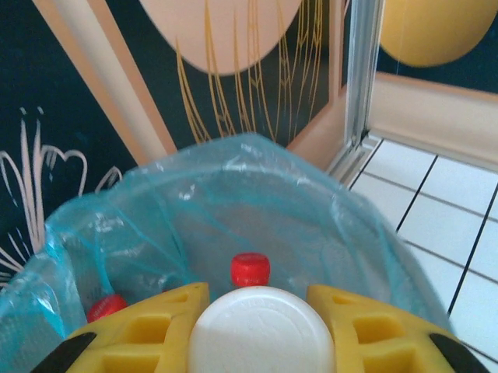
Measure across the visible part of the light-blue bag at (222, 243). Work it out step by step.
Physical span ≈ 23.3 cm
Edges: (28, 263), (390, 227)
Apparent span = √((390 - 28)² + (263 - 227)²) = 364 px
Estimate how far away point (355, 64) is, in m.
0.548
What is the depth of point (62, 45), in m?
0.199
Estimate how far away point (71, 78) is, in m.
0.211
